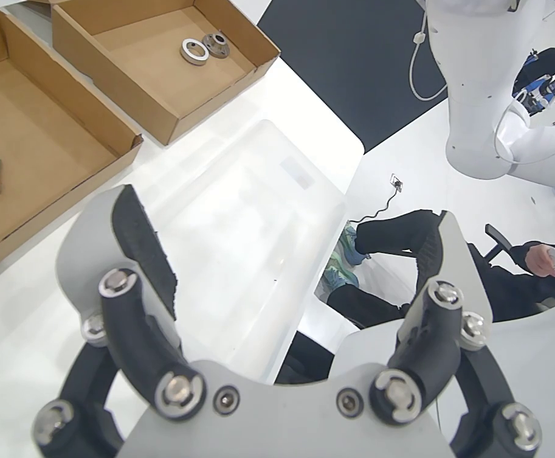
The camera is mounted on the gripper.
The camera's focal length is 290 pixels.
So how far away from us is the point at (x=384, y=45) in this picture in m? Round it.
0.96
Which is the closer of the two, the point at (x=422, y=171) or the point at (x=306, y=126)?
point at (x=306, y=126)
Depth-wise, how much farther is the point at (x=290, y=371) than the point at (x=495, y=47) in m? Round it.
0.60
How far is the point at (x=112, y=159) from me, looking through this camera in m? Round it.
0.37
What distance separates the point at (x=286, y=90) from the camera in m? Round it.
0.63
Between the point at (x=384, y=45) and the point at (x=495, y=47), how far is it in m? Round it.
0.84
